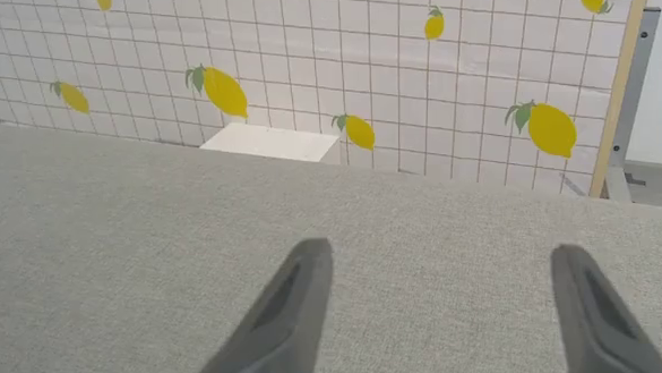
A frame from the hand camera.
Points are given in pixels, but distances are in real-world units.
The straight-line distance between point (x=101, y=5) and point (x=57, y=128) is 328 mm.
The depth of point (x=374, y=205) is 415 mm.
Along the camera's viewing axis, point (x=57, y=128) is 1267 mm out.
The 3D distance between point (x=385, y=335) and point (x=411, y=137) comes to 716 mm.
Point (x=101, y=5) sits 1065 mm from the camera.
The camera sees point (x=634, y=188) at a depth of 1057 mm.
